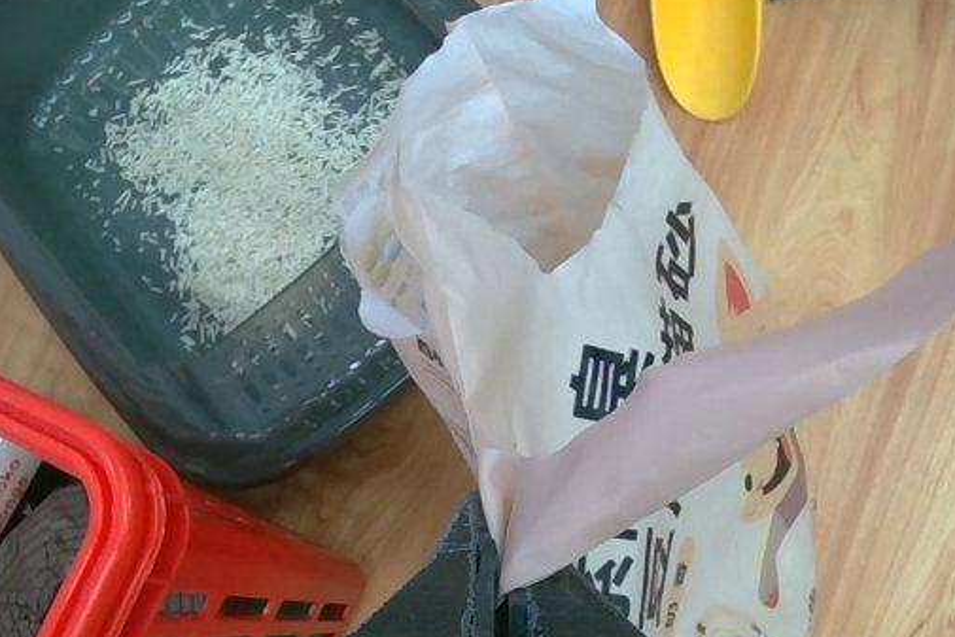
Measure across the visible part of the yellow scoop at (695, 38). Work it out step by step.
Real span ≈ 5.4 cm
Endpoints: (655, 38), (761, 38)
Span in the image = 761 - 655 = 106 px
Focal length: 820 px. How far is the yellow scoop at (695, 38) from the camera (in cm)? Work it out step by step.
Depth = focal length × real span / span in the image = 820 × 5.4 / 106 = 41.8 cm
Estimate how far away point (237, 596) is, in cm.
27.1
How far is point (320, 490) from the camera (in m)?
0.435
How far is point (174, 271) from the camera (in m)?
0.478
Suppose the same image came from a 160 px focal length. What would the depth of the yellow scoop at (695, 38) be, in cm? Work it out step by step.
Depth = focal length × real span / span in the image = 160 × 5.4 / 106 = 8.2 cm
